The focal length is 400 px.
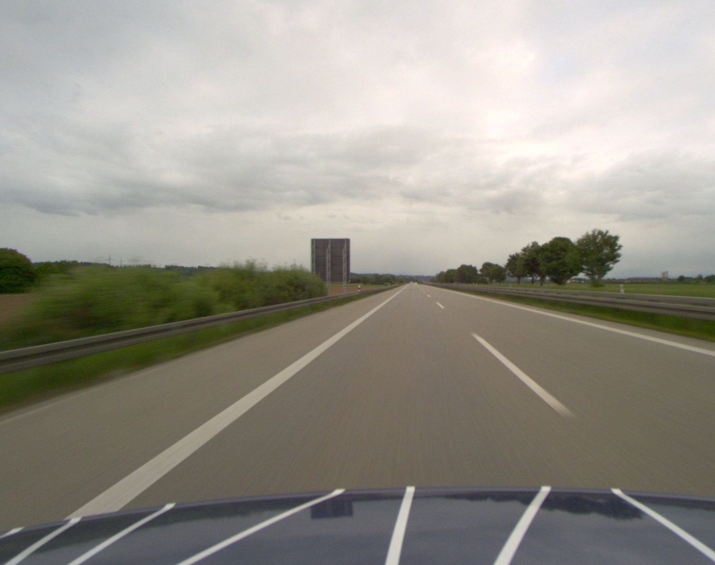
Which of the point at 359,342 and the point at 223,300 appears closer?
the point at 359,342

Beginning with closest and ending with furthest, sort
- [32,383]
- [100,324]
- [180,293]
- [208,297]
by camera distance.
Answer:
[32,383]
[100,324]
[180,293]
[208,297]

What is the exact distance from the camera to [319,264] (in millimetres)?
46734

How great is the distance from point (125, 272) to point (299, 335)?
7.88 meters

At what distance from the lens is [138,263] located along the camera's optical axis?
15.8 m

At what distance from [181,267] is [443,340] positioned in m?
12.1

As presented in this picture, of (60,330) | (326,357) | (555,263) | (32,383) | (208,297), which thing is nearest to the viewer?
(32,383)

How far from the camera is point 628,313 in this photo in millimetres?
12477

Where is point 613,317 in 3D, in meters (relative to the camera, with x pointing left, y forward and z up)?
(-9.62, 13.81, -1.30)

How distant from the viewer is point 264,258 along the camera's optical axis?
26679 millimetres

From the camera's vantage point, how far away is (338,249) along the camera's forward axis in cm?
4641

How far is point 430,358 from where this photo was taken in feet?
27.4

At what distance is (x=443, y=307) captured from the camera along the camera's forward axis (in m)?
23.3

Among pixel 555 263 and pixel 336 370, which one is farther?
pixel 555 263

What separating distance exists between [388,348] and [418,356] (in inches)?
53.1

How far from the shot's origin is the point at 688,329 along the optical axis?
9.54 meters

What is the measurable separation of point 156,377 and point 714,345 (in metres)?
11.6

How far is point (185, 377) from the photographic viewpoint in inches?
318

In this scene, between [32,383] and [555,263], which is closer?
[32,383]

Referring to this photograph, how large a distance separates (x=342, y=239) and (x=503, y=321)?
108 ft

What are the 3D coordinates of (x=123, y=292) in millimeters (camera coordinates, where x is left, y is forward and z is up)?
(7640, 14557, -347)

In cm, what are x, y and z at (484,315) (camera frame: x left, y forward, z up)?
(-571, 1710, -146)

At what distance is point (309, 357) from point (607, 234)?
64.8 meters
